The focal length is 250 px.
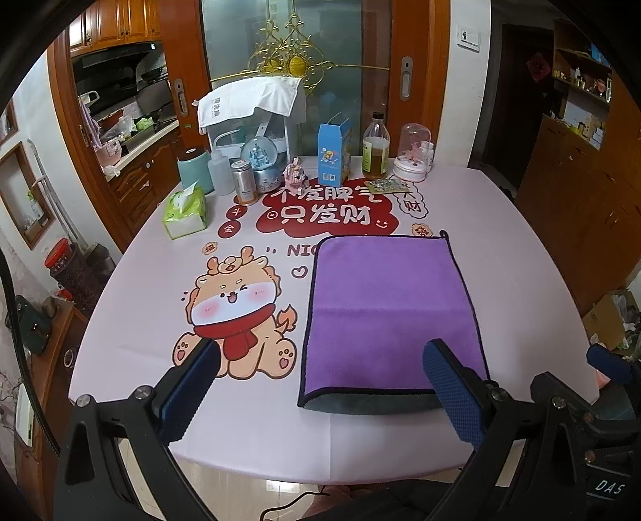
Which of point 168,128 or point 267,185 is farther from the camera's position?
point 168,128

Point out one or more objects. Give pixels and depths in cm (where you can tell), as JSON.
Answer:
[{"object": "glass dome", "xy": [413, 152]}, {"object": "blue carton", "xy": [335, 150], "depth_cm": 56.2}, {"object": "metal can", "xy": [244, 182], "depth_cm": 55.7}, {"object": "purple towel", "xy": [385, 308], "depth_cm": 39.0}, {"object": "snow globe", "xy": [263, 160], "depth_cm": 58.9}, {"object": "green tissue pack", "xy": [184, 210], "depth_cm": 50.8}]

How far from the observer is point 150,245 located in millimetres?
526

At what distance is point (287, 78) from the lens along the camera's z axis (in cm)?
55.1

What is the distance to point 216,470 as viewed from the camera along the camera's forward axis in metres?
0.229

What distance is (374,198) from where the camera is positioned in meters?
0.607

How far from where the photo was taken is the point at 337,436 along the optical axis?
0.880 feet

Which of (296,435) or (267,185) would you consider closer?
(296,435)

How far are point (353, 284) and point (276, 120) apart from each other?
50.7 centimetres

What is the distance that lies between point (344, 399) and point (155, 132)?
6.933 feet

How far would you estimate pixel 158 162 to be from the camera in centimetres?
142.6

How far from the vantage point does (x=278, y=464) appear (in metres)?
0.243

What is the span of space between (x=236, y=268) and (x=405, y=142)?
0.574 m

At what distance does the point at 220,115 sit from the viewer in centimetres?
54.2

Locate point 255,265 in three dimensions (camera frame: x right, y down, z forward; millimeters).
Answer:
(-122, -11, 467)

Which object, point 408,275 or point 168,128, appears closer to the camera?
point 408,275

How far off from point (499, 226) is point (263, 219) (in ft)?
2.059

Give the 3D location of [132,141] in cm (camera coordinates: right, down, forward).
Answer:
(-128.4, -89.1, 114.7)
